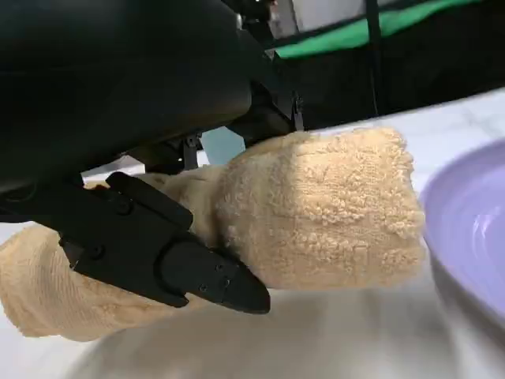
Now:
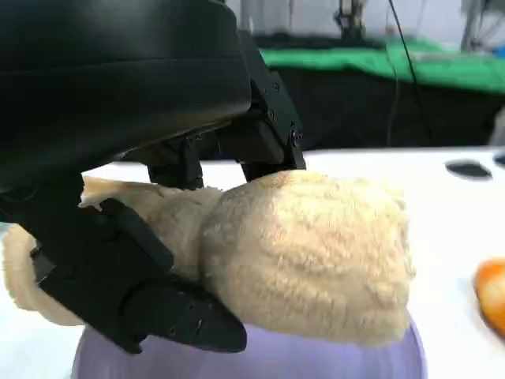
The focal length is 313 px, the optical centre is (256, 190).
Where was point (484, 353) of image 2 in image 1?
out of view
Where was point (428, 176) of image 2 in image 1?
out of view
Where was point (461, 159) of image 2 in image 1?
out of view
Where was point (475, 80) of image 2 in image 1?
out of view
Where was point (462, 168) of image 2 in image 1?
out of view
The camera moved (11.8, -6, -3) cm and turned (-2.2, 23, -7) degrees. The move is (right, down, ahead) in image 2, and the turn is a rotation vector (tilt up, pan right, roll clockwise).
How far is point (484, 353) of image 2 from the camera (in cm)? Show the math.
In image 1: out of view, so can't triangulate
Depth by eye ≈ 16.7 cm
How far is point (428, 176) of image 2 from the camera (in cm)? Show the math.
In image 1: out of view, so can't triangulate
Depth by eye ≈ 33.8 cm
